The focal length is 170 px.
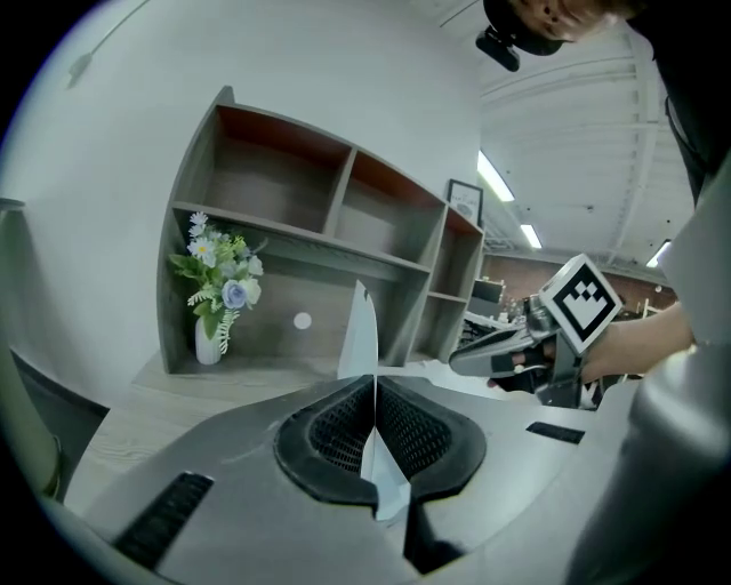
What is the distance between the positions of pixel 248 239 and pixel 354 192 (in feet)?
1.018

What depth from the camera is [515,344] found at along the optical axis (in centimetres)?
14.1

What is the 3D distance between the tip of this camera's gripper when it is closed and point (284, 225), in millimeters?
299

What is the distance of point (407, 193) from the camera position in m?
0.464

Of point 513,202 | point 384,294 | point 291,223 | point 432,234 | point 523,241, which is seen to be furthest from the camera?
point 523,241

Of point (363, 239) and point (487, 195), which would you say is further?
point (487, 195)

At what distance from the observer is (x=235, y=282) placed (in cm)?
22.6

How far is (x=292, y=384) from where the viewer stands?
36.2cm

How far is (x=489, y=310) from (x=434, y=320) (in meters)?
2.187

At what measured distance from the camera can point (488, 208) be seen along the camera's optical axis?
293.0cm

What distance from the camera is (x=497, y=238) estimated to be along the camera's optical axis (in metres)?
4.028

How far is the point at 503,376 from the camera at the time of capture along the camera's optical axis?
14.8 cm

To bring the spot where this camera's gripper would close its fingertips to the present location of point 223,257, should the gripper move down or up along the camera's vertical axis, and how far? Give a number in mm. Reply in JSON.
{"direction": "up", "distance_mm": 112}

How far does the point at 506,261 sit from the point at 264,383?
238.78 inches

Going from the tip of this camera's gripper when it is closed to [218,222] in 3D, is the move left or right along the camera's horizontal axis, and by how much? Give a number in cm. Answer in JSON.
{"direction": "left", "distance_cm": 29.3}

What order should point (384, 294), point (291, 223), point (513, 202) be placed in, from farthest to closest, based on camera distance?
point (513, 202)
point (384, 294)
point (291, 223)

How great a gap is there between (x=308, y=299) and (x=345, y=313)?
0.123m

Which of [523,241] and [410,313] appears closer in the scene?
[410,313]

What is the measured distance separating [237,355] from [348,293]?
0.366 meters

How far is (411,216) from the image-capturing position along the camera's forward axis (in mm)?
563

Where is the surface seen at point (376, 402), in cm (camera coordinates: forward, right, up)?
(9.8, 0.4, -7.0)

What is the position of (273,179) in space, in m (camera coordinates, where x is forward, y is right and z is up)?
(0.347, -0.237, 0.275)

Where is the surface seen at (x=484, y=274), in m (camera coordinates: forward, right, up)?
(4.937, 3.669, 0.553)

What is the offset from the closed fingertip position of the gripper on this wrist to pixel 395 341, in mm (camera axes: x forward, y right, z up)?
(464, 79, -115)

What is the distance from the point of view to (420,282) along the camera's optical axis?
0.515 metres

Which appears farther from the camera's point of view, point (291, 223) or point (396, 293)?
point (396, 293)

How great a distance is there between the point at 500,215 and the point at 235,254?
14.239ft
